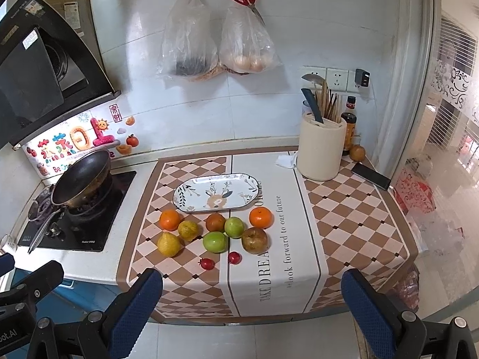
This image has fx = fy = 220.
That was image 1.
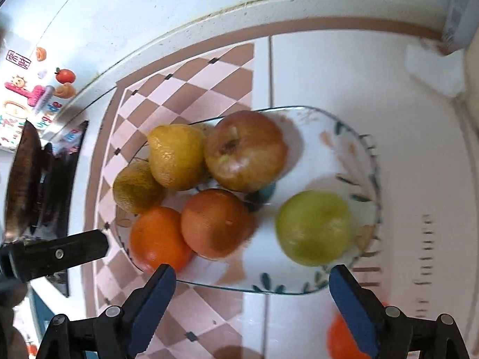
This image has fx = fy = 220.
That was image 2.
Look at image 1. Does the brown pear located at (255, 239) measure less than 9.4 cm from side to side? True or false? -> True.
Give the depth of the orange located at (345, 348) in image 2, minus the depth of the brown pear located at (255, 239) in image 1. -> -39.4 cm.
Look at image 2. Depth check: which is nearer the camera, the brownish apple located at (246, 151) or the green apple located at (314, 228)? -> The green apple.
